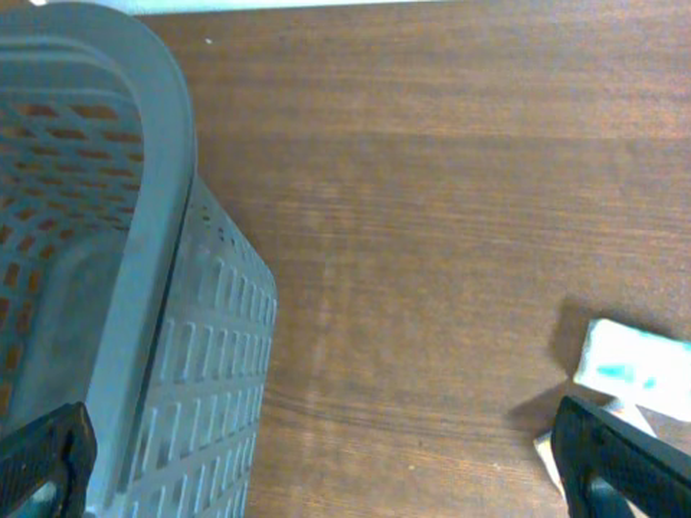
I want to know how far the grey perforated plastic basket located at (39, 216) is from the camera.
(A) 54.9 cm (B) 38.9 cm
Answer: B
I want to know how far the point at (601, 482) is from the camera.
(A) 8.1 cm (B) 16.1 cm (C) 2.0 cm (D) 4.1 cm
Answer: A
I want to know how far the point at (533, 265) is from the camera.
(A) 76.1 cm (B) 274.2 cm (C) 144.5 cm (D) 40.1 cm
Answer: D
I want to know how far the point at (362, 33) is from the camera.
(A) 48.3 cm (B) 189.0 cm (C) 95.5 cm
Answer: A
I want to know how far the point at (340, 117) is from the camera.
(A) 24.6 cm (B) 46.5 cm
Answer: B
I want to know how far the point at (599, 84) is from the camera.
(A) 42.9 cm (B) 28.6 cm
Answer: A
